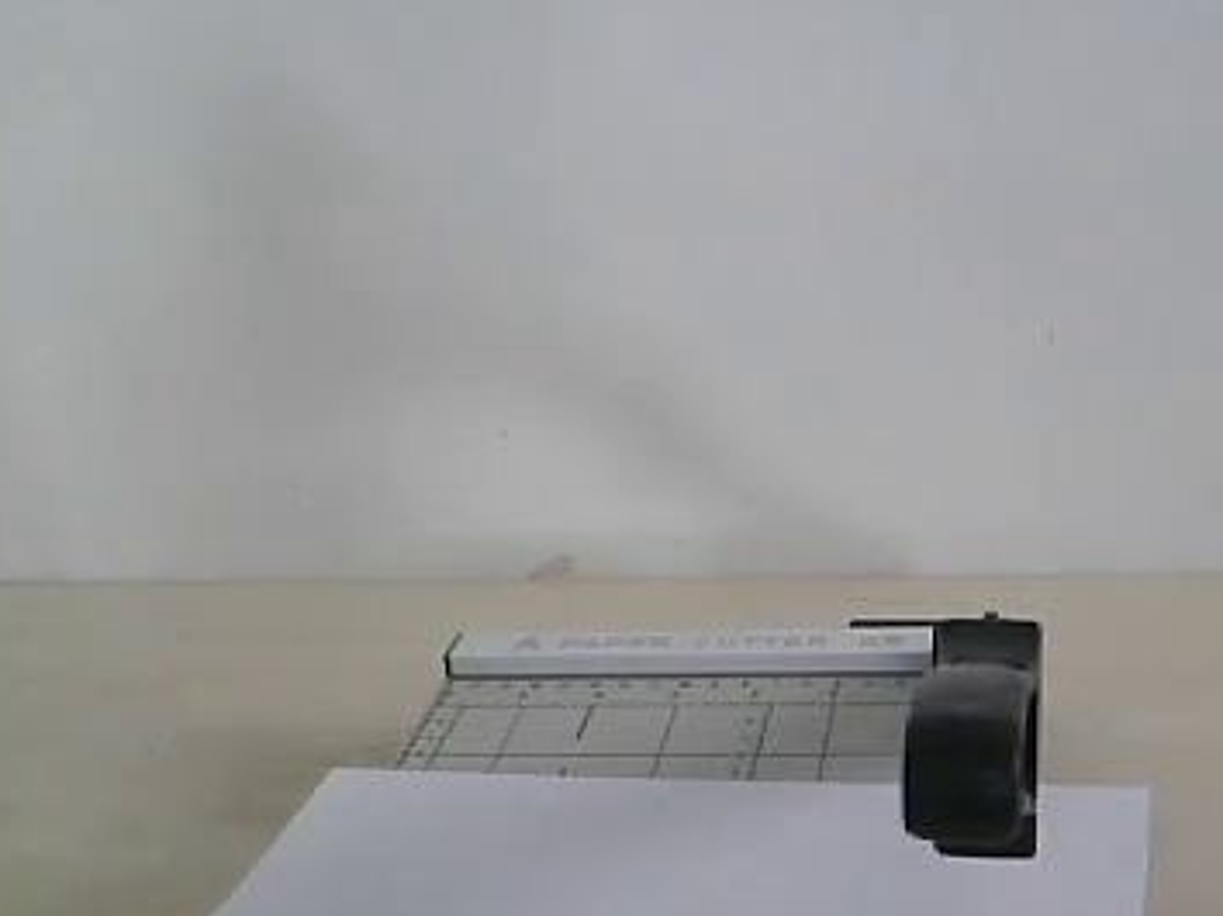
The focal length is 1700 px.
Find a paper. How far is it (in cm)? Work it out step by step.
Pixel: (513, 893)
Edges: (254, 873), (1145, 915)
Span in the image = sqrt((1145 - 254)^2 + (915 - 873)^2) = 892 px
Actual span ≈ 24.0 cm
Distance = focal length * actual span / span in the image = 1700 * 24.0 / 892 = 45.7 cm
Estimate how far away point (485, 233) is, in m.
0.672
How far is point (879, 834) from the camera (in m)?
0.466
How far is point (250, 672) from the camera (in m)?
0.683
